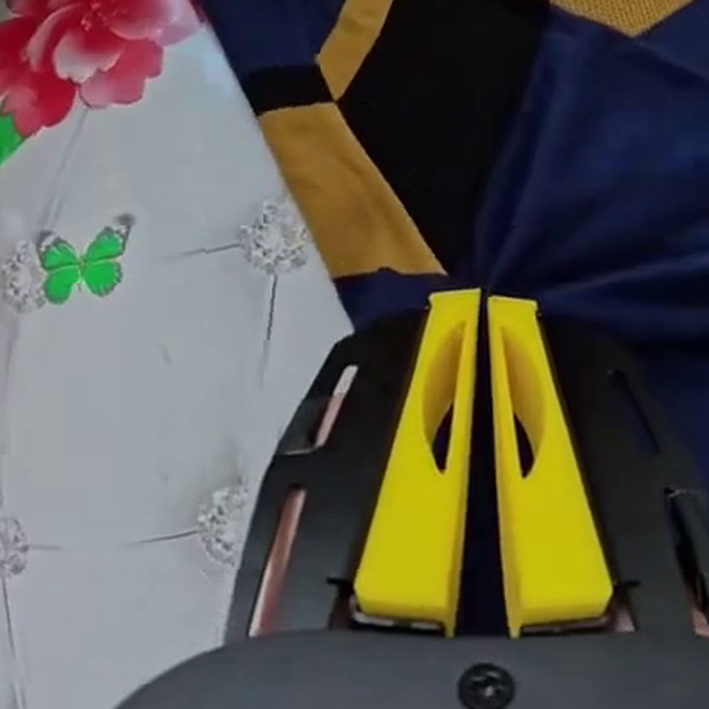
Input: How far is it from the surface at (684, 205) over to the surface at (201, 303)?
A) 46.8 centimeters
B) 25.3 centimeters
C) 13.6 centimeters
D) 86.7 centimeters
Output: B
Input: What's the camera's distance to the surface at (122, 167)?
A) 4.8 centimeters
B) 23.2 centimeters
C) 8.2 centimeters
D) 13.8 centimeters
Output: B
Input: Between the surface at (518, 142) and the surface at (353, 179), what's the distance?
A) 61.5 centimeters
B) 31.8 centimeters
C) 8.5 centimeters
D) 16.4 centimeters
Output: C
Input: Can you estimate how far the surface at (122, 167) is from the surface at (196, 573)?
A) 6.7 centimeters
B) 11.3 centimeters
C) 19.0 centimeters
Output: C
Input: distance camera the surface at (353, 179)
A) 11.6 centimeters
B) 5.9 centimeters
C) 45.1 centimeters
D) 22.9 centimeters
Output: D
